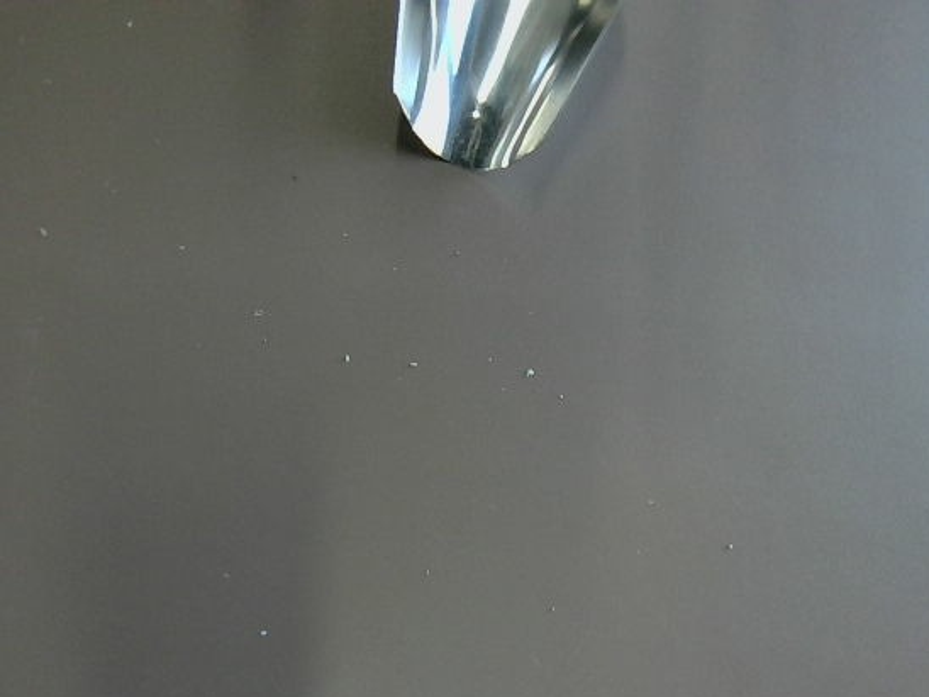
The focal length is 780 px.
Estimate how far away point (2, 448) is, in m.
0.326
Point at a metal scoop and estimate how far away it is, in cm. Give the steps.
Position in the image: (487, 68)
Opposite edges: (394, 84), (573, 84)
Span in the image = 573 − 394 = 179 px
Physical span ≈ 7.7 cm
Depth = focal length × physical span ÷ span in the image = 780 × 7.7 ÷ 179 = 33.6 cm
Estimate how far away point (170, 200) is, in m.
0.340
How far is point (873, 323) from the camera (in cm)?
37.3
